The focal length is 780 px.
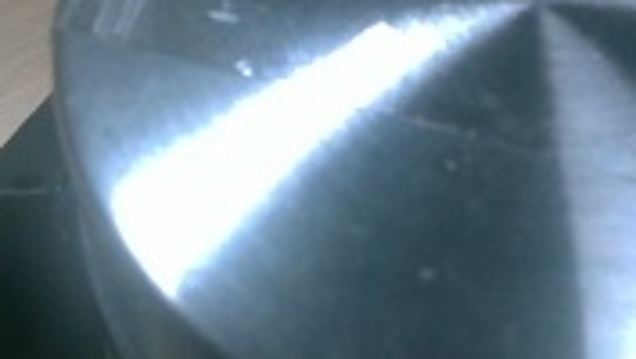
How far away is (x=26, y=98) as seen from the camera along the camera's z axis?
0.172m

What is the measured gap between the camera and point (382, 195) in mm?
67

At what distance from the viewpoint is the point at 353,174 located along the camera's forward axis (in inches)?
2.66

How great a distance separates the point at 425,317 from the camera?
0.203 ft

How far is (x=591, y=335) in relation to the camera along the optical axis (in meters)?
0.061

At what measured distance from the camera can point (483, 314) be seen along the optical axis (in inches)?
2.44

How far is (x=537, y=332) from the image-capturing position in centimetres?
6.1

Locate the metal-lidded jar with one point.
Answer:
[540,210]

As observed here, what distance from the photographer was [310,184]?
67 mm
